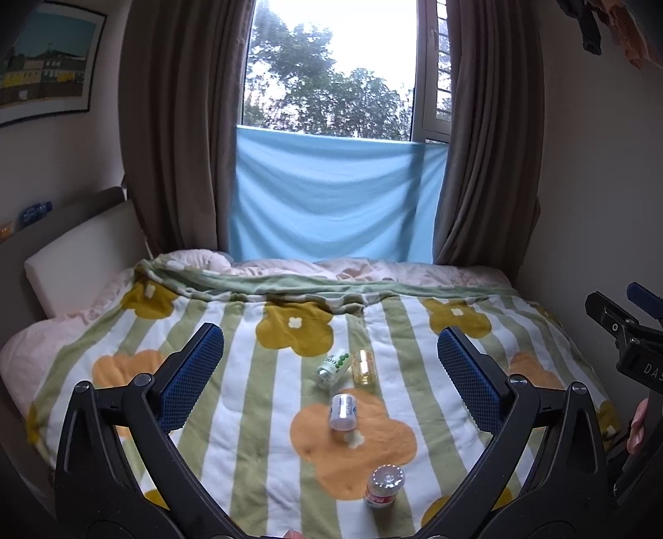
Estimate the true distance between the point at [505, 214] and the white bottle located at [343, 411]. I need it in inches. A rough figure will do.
approximately 49 inches

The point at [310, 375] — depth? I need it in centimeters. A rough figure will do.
approximately 62 centimeters

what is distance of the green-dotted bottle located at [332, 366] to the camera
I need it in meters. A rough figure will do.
approximately 0.59 meters

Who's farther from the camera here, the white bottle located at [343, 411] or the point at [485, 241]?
the point at [485, 241]

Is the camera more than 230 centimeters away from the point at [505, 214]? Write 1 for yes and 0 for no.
0

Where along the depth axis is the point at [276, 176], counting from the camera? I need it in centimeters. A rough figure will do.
approximately 116 centimeters

